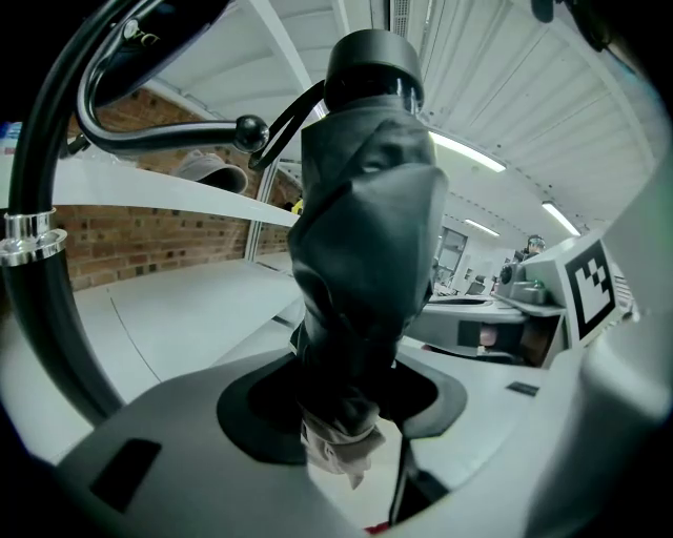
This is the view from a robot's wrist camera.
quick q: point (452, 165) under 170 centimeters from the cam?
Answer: No
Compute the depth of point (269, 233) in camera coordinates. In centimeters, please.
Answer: 154.1 centimeters
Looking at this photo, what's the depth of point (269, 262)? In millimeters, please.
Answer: 1349 millimeters
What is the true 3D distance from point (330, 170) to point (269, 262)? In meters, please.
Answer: 1.422 meters
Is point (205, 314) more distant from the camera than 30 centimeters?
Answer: Yes
